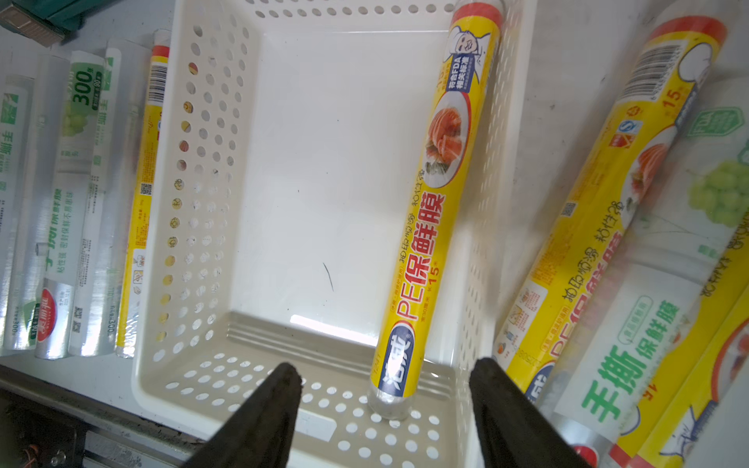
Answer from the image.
(1) How far the fingers are from the placed roll at [433, 219] (centimeters)? Leave out the unit.
Solution: 12.5
